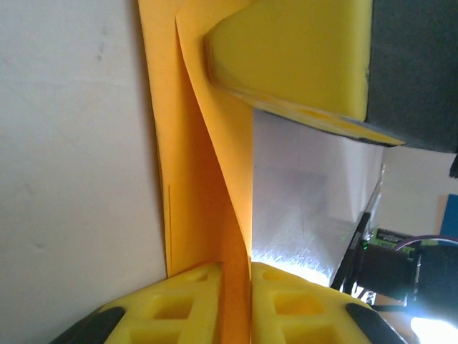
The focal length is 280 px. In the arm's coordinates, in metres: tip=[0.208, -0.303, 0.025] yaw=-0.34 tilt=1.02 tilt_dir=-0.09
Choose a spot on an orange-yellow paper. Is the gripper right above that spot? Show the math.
Orange-yellow paper: pixel (207, 184)
Going straight down, the gripper lands at: (234, 276)
Offset right in the picture ≈ 0.001 m
Offset up in the picture ≈ 0.030 m
Picture right, in the arm's axes = (cos(yaw), sin(yaw)) = (cos(-0.34), sin(-0.34)) = (0.943, -0.333)
Picture up, in the arm's axes = (-sin(yaw), cos(yaw)) = (0.333, 0.943)
Move = offset right × picture right + offset up × picture up = 0.001 × (0.943, -0.333) + 0.030 × (0.333, 0.943) = (0.011, 0.028) m
Goal = tip + move = (0.208, -0.303) + (0.011, 0.028) = (0.219, -0.275) m
Distance to move = √(0.011² + 0.028²) = 0.030 m
Lined up (within 0.02 m)? 0.030 ≥ 0.02, so no
